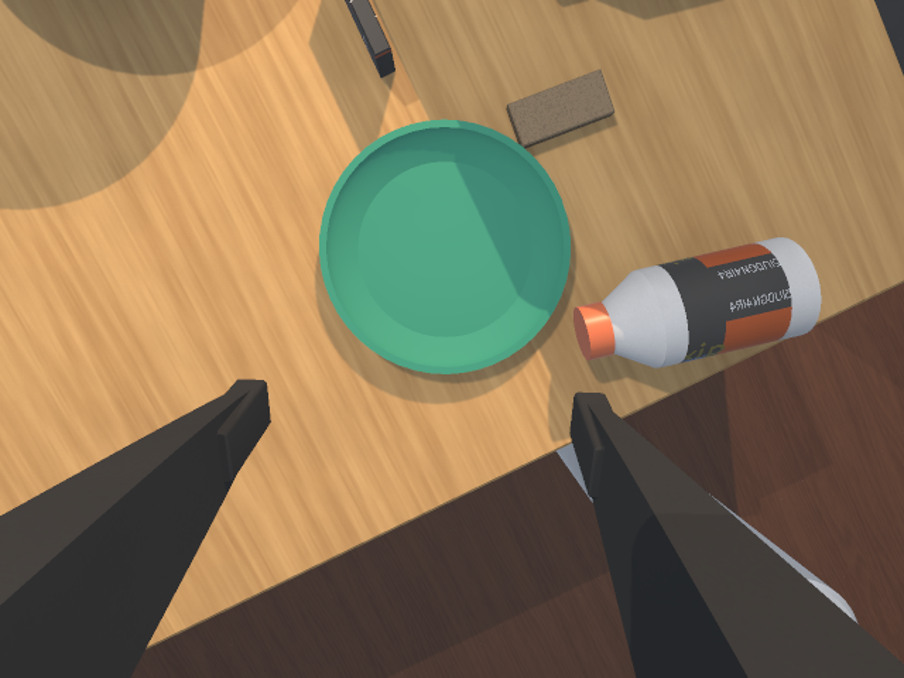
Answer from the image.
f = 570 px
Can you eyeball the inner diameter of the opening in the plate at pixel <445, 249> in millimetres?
133 mm
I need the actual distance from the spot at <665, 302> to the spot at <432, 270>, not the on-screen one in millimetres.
128 mm
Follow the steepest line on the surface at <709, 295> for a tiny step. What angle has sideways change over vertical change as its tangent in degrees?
73°
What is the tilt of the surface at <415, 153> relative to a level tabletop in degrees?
29°
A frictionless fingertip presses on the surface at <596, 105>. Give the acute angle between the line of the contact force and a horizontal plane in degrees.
90°
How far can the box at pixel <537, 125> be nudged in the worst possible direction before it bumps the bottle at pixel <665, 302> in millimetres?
87 mm
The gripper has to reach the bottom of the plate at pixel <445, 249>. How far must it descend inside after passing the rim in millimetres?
11 mm
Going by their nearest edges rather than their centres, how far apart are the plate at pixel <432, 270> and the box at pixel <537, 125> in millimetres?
3 mm
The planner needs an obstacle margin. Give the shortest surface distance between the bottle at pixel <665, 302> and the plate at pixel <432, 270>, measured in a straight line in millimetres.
10 mm
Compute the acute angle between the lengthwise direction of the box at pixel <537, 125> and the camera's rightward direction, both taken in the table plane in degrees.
21°
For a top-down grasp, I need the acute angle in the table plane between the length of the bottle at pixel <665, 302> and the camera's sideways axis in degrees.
13°
